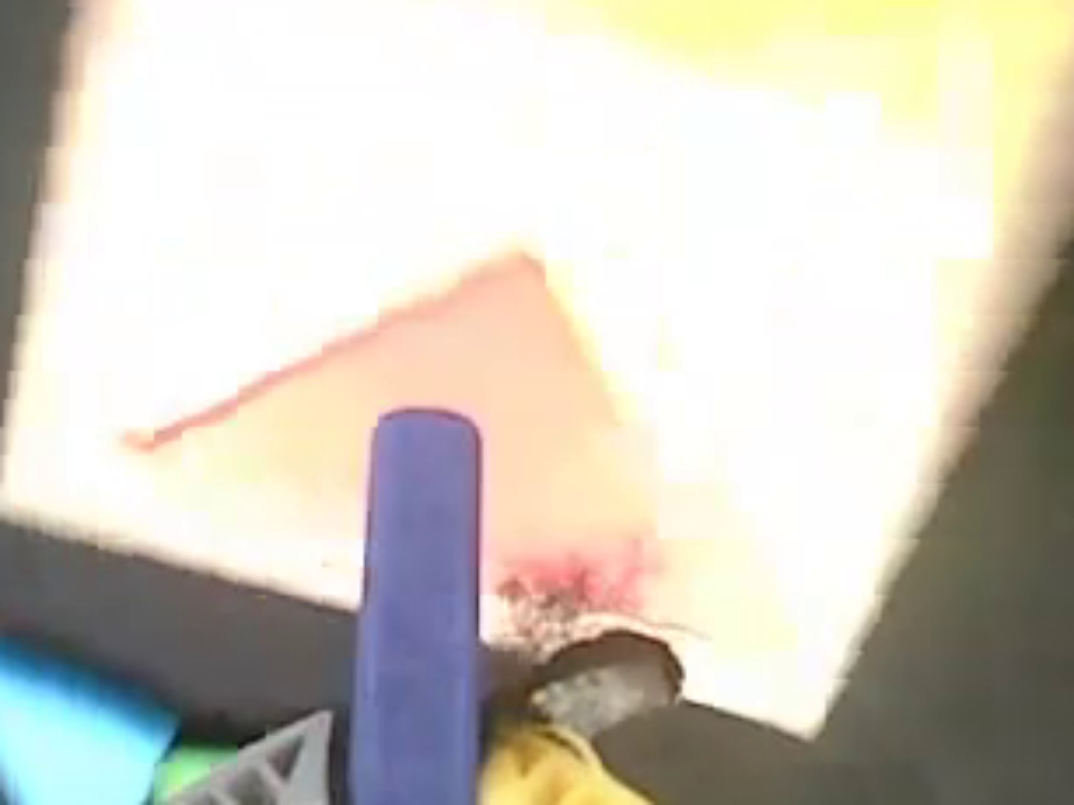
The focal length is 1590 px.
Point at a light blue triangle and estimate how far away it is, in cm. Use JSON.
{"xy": [54, 736], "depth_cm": 24.5}
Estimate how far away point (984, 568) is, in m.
0.223
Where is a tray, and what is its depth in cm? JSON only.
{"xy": [215, 225], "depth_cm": 21.5}
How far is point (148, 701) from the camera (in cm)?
25.1
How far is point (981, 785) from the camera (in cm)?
23.5
